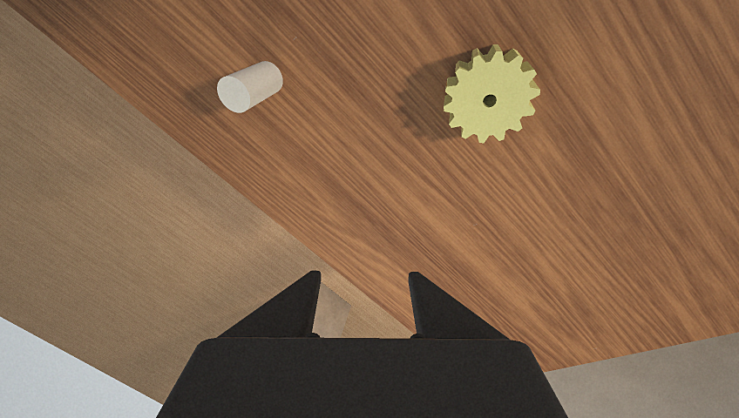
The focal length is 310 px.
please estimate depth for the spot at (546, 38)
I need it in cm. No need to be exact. 18
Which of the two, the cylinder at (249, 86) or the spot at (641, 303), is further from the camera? spot at (641, 303)
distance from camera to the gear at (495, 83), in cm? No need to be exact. 18
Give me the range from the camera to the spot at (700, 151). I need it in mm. 192
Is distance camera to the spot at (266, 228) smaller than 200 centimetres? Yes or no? Yes
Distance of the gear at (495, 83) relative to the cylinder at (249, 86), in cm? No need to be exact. 15
